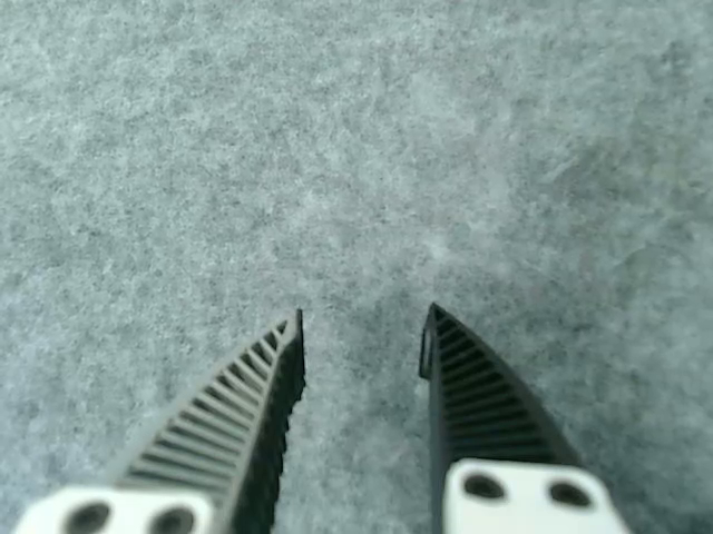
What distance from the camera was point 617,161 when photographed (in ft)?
0.430

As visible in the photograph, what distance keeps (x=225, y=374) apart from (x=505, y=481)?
5.5 centimetres

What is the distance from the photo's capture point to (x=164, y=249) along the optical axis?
0.146 metres

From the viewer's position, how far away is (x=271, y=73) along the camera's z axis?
0.502 ft

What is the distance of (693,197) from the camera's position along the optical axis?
12.7 centimetres

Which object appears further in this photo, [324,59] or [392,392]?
[324,59]

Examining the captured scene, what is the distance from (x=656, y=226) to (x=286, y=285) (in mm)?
95

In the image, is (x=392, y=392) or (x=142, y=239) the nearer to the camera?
(x=392, y=392)

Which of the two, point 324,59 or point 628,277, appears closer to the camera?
point 628,277

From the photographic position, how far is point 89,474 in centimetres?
13.7

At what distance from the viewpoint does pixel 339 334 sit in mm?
132

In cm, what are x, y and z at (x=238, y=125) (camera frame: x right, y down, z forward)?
(-3.1, -4.0, 15.1)

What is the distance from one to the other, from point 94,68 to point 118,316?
0.085m

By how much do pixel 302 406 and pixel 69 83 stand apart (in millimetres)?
131

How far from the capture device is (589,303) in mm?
126

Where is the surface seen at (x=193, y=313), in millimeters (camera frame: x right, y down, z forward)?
(-42, 14, 140)

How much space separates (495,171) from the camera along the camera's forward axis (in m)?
0.135

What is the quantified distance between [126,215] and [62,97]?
52 millimetres

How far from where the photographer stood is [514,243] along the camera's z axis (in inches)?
5.14

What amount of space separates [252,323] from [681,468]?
0.359 ft

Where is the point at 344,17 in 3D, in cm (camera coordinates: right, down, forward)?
(0.0, -7.3, 15.3)
